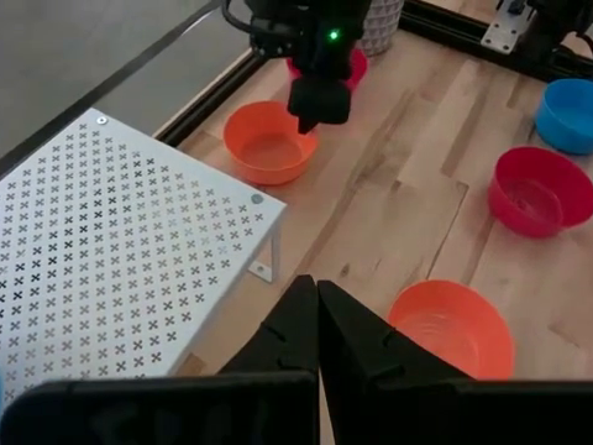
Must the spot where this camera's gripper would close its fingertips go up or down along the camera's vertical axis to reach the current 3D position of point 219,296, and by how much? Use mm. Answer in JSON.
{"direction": "down", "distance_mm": 32}

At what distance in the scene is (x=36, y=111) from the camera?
1.717 metres

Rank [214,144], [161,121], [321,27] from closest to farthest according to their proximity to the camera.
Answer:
[321,27], [214,144], [161,121]

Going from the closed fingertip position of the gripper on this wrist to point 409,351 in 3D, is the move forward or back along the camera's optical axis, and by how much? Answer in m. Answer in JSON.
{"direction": "back", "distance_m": 0.042}

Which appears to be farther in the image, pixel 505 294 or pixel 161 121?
pixel 161 121

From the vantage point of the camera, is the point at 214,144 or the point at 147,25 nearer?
the point at 214,144

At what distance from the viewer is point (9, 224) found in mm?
303

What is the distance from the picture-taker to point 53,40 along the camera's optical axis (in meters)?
1.983

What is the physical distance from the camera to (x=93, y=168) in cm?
33.7

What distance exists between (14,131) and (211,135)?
5.126 ft

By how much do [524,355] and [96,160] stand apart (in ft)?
1.497

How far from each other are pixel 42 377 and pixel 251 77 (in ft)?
1.643

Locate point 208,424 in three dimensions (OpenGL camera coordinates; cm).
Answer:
(-0.8, -1.9, -3.6)

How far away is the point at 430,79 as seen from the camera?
0.644m

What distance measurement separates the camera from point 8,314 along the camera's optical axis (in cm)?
26.5

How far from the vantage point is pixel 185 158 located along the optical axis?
349 mm

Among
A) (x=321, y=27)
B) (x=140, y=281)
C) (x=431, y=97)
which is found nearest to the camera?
(x=140, y=281)

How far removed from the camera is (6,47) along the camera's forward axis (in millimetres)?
1936

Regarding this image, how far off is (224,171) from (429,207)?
26.5cm

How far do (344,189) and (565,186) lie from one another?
28.1 centimetres

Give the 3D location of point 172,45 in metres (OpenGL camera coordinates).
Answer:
(-0.628, 0.896, -2.001)

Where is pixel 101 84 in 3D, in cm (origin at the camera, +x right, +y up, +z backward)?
(-90.6, 64.1, -182.9)

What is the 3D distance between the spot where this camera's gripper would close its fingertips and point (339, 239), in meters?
0.367

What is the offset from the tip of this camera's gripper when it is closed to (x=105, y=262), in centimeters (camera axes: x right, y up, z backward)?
(-14.8, -1.0, -18.2)

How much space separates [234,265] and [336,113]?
199 mm

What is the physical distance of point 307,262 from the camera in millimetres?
455

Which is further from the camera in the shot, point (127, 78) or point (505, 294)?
point (127, 78)
